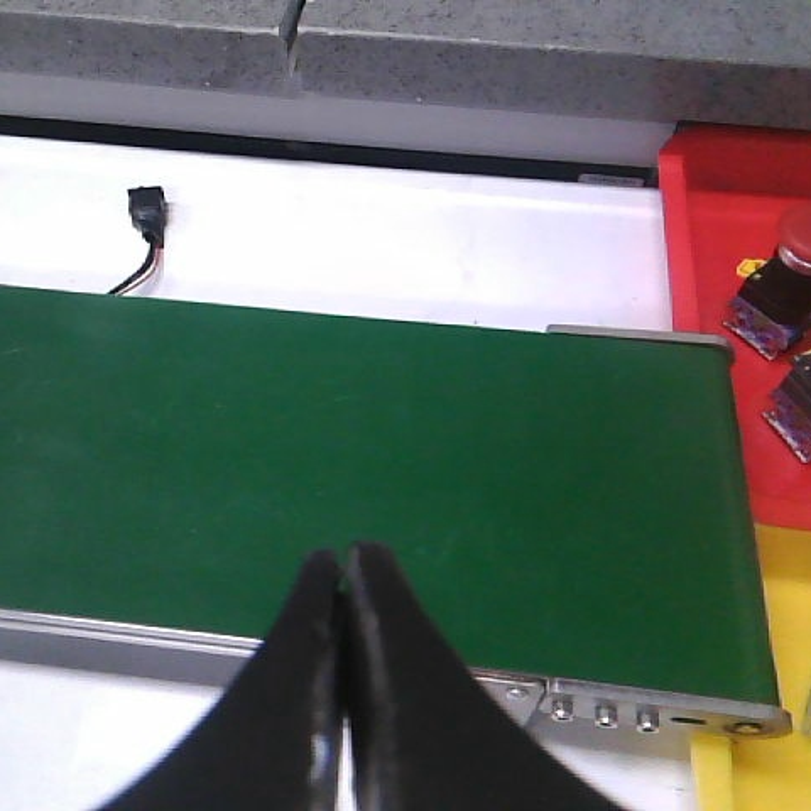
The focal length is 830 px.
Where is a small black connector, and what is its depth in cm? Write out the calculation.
Location: (147, 198)
Edge pixels: (147, 188), (147, 242)
Span in the image = 242 - 188 = 54 px
Physical span ≈ 3.3 cm
Depth = focal length × physical span / span in the image = 830 × 3.3 / 54 = 50.7 cm
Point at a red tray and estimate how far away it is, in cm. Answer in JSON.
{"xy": [729, 178], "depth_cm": 48.8}
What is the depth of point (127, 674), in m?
0.350
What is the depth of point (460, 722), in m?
0.072
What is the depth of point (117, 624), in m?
0.300
